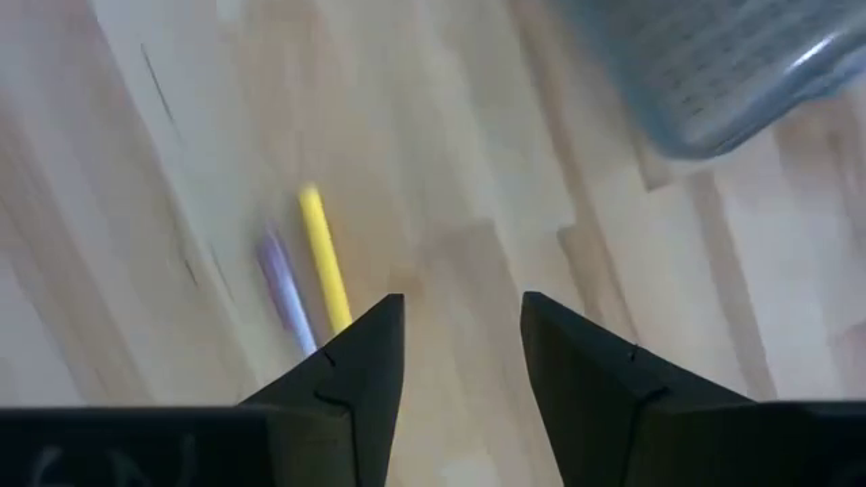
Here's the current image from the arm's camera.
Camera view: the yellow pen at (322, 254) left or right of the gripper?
left

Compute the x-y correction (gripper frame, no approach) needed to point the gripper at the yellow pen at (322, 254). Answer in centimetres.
left: 6.2, down: 2.3

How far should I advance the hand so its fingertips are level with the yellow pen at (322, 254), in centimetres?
9.7

